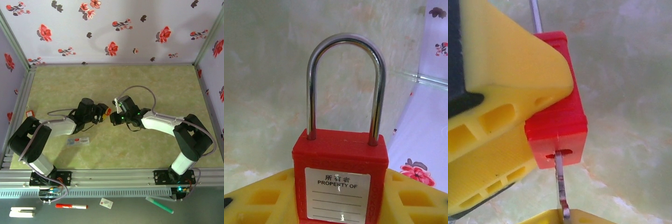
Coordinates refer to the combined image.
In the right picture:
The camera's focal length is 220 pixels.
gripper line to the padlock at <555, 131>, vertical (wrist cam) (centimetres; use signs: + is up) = +4.4
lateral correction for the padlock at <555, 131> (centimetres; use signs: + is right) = -0.3
